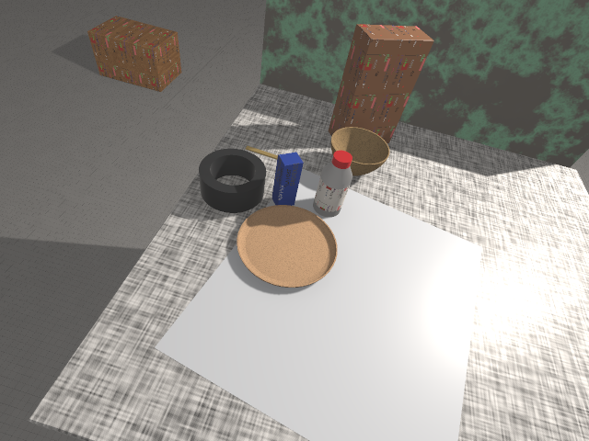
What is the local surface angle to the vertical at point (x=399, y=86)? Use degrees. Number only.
0
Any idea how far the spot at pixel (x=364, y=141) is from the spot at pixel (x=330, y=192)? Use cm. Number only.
20.6
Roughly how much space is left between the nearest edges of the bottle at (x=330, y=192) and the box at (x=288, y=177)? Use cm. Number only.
3.4
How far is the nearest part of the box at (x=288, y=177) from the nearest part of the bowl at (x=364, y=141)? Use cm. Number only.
10.5
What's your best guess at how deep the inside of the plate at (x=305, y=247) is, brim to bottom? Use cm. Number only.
0.9
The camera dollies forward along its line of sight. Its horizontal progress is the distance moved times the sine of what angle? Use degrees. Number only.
41
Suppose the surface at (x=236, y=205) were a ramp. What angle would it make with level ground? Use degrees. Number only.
90
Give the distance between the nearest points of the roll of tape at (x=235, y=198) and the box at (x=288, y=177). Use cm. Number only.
1.6
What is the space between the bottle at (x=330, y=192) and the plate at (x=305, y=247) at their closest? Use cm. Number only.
1.5
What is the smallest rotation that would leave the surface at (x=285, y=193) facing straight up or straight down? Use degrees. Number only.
90
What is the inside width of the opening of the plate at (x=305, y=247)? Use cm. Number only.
15.6
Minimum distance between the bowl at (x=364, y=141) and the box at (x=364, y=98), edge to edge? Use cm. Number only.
1.1
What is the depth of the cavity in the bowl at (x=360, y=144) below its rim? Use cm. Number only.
5.8
